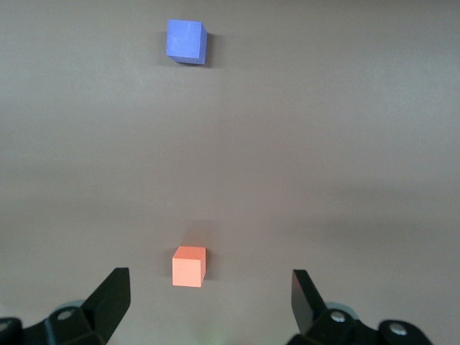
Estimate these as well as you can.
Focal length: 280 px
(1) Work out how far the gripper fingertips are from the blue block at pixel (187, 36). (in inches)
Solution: 17.3
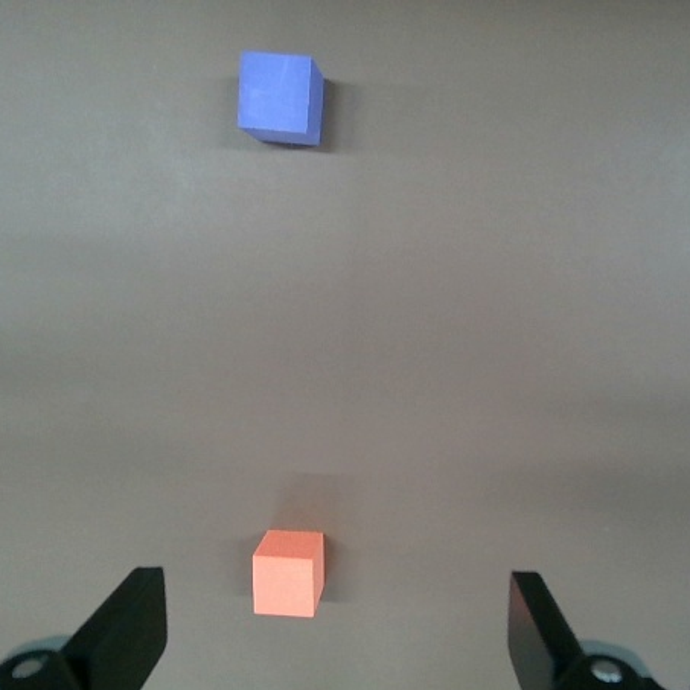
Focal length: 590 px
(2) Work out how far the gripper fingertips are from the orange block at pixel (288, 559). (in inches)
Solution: 17.3
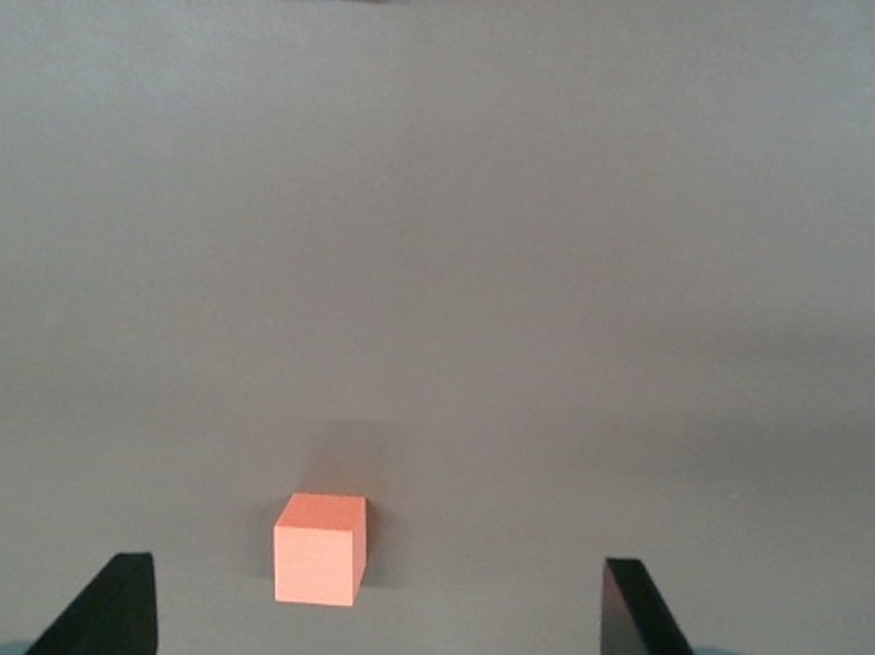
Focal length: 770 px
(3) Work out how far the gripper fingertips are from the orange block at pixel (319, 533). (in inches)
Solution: 17.2
